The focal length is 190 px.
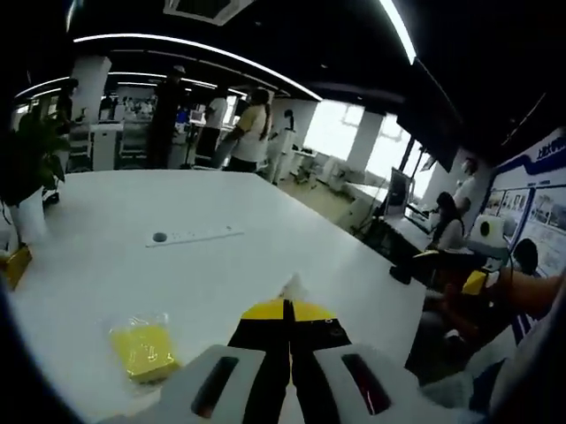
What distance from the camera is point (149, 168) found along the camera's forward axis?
84.07 inches

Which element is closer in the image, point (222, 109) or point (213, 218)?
point (213, 218)

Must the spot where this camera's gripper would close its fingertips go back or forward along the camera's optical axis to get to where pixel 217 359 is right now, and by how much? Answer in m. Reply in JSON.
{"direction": "back", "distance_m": 0.080}

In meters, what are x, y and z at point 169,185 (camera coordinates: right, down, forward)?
(-0.500, -0.114, 0.682)

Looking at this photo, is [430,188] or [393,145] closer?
[430,188]

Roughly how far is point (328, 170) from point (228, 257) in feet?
16.16

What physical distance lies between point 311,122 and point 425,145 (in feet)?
18.30

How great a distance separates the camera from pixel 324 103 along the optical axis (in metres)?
5.24

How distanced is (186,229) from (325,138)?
5572 mm

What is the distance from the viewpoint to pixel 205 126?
96.26 inches

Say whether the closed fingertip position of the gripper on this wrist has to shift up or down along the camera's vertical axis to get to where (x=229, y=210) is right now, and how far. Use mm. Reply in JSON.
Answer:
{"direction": "up", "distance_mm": 55}

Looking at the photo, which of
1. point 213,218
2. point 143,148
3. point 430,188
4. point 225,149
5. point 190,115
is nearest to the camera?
point 213,218

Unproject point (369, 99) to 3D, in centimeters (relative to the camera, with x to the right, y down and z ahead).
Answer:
(212.4, -289.4, 385.2)

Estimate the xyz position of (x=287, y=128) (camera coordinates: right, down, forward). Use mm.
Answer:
(24, -1626, 3411)

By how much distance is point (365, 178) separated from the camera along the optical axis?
4.48 m

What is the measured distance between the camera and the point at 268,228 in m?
0.63

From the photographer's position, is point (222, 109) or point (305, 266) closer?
point (305, 266)

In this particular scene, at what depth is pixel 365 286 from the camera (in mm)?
480

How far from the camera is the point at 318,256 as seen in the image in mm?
563

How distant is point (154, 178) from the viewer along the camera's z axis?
27.09 inches

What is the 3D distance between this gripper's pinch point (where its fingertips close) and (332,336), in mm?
68

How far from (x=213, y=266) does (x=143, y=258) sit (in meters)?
0.17

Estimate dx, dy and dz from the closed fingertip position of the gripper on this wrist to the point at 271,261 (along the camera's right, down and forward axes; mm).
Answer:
(-38, 79, 348)

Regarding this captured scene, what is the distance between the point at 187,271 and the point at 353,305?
15.48 inches

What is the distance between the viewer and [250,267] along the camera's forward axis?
0.43 metres

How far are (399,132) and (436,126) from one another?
426.4 cm

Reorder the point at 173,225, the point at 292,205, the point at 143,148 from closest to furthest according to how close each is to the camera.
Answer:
the point at 173,225
the point at 292,205
the point at 143,148
